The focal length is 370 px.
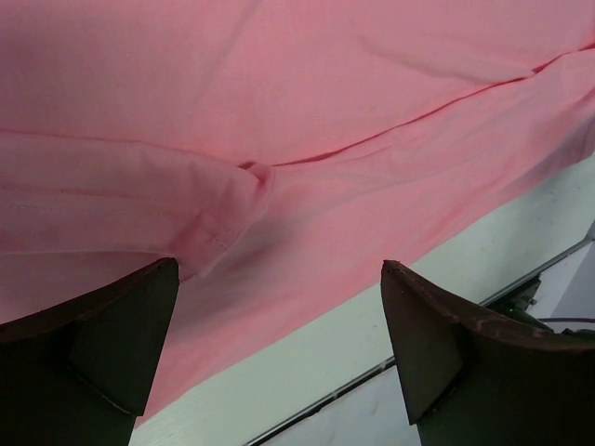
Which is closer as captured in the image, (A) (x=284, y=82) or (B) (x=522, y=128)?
(A) (x=284, y=82)

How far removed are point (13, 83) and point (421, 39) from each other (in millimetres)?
188

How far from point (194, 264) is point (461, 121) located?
0.659ft

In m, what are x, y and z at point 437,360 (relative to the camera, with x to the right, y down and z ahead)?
(0.037, 0.034, 0.091)

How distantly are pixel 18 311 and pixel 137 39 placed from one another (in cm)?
11.8

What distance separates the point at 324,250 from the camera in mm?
237

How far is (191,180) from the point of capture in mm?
162

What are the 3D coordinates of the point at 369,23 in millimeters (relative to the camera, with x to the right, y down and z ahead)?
(38, -97, 173)

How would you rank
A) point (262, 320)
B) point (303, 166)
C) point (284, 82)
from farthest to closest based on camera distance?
1. point (262, 320)
2. point (303, 166)
3. point (284, 82)

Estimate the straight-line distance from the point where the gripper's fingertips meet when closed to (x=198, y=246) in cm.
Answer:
4.9

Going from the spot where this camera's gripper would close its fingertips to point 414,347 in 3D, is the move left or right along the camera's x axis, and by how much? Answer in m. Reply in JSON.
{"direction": "right", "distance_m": 0.042}

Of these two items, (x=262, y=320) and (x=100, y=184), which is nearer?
(x=100, y=184)

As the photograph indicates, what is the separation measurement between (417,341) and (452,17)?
18.6cm

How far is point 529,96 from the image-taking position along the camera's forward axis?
0.283m

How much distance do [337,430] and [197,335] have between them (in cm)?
26.4

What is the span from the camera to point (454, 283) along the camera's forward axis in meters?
0.385

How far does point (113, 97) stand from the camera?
0.426 ft

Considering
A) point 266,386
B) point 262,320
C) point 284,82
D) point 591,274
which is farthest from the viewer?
point 591,274

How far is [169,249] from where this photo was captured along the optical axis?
0.172m

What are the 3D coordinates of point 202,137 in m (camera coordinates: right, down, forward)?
(-0.037, -0.038, 0.155)

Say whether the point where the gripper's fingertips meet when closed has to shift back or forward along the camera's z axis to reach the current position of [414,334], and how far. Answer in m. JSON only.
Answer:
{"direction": "back", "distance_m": 0.041}

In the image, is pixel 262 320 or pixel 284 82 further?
pixel 262 320

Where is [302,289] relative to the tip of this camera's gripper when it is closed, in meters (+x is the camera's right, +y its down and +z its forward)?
(0.013, 0.025, 0.095)

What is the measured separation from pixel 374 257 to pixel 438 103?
115mm

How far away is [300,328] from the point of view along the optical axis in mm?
267

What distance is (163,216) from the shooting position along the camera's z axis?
0.163m

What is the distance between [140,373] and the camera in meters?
0.115
